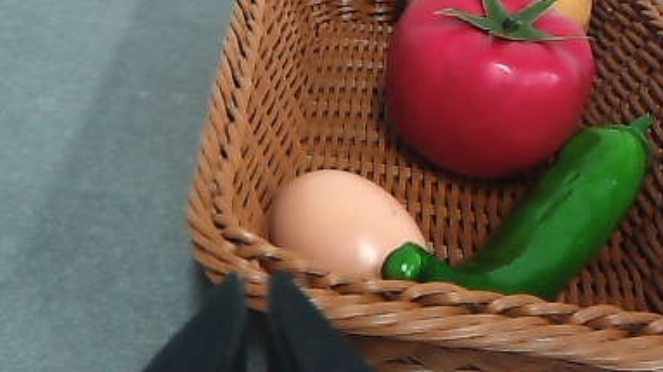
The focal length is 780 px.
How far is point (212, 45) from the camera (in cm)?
42.2
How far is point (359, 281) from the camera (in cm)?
20.0
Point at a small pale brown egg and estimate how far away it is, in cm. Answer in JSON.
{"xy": [338, 218], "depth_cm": 24.3}
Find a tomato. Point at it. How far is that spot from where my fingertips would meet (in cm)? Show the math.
Where the fingertips would meet: pixel (263, 295), depth ≈ 12.3 cm
Tomato: pixel (489, 104), depth ≈ 28.6 cm
Ahead = object depth - fingertip depth = 28.6 - 12.3 = 16.3 cm
Right of the fingertips ≈ 8.3 cm
Down from the fingertips ≈ -3.0 cm
Distance = √(ahead² + right² + down²) = √(16.3² + 8.3² + (-3.0)²) = 18.5 cm
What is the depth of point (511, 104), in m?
0.284
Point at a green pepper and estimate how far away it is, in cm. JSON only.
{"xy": [580, 199], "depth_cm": 27.5}
